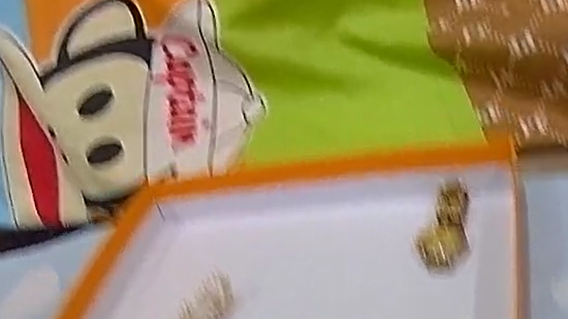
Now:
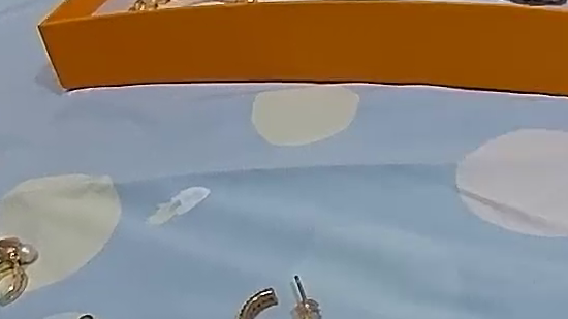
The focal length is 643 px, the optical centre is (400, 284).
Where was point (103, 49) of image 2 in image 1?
out of view
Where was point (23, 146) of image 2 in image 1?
out of view
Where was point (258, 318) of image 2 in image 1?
out of view
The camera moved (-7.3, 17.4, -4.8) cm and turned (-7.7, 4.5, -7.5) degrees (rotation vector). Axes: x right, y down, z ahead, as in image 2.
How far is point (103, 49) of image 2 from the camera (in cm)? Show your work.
In image 1: out of view, so can't triangulate
Depth by eye ≈ 21.3 cm
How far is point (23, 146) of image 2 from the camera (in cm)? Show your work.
In image 1: out of view, so can't triangulate
Depth by eye ≈ 21.1 cm
